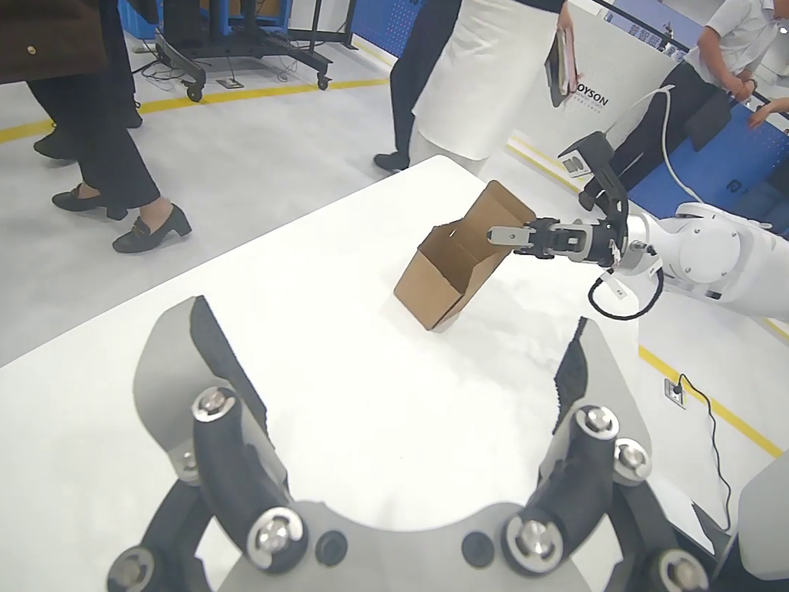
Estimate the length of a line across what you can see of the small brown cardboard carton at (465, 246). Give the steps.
Real size: about 19.9 cm
Opposite edges: (411, 313), (510, 193)
Size in the image = sqrt((510 - 411)^2 + (313 - 193)^2) = 156 px
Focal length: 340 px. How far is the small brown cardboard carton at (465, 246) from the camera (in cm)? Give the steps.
Distance from the camera = focal length * real size / size in the image = 340 * 19.9 / 156 = 43.4 cm
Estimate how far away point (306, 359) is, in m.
0.37
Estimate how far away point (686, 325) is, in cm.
208.4
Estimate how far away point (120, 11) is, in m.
1.97
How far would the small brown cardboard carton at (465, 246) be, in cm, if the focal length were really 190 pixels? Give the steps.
Distance from the camera = focal length * real size / size in the image = 190 * 19.9 / 156 = 24.2 cm
